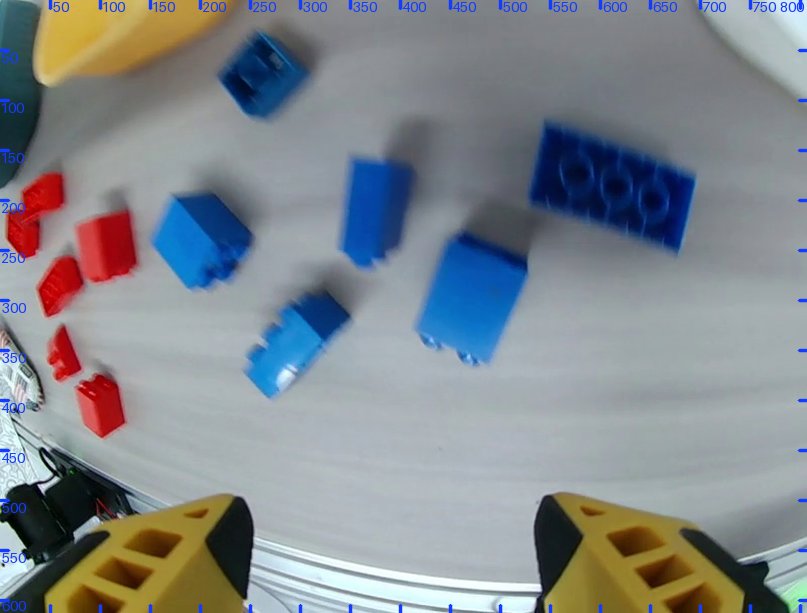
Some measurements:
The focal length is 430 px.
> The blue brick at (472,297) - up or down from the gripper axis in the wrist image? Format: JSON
{"value": "up"}
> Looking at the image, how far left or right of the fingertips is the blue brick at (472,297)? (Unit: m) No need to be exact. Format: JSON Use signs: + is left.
{"left_m": -0.02}
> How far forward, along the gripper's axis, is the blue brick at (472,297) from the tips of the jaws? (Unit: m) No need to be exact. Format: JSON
{"value_m": 0.08}
